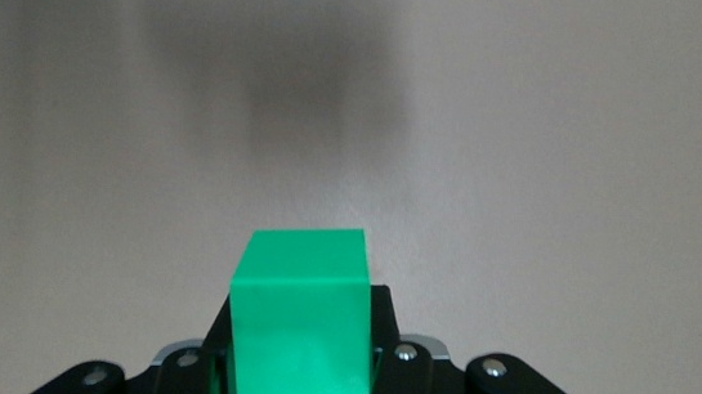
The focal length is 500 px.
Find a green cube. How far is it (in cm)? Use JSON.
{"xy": [300, 285], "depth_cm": 12.6}
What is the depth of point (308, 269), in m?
0.13
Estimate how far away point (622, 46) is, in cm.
28.0
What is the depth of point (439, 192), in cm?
28.1
